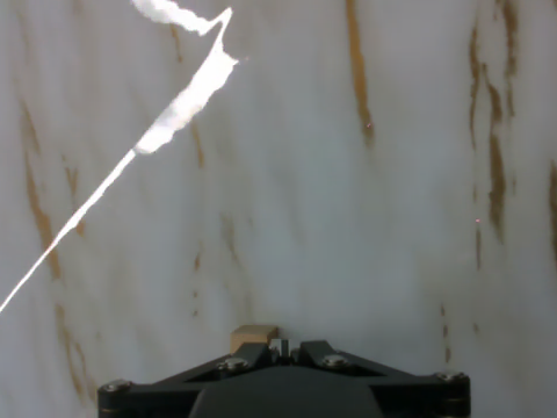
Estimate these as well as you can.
[INFO] camera range to the surface at [233, 71]: 283 millimetres.
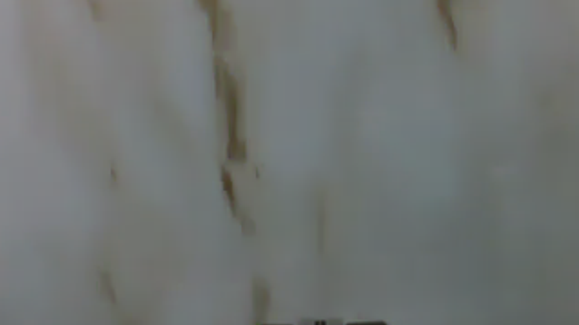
[INFO] camera range to the surface at [574, 48]: 293 millimetres.
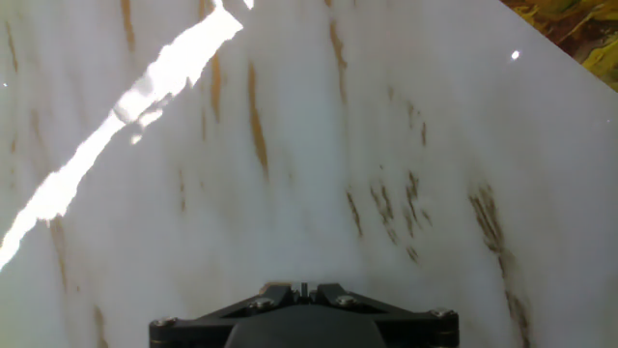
[INFO] camera range to the surface at [307, 142]: 276 millimetres.
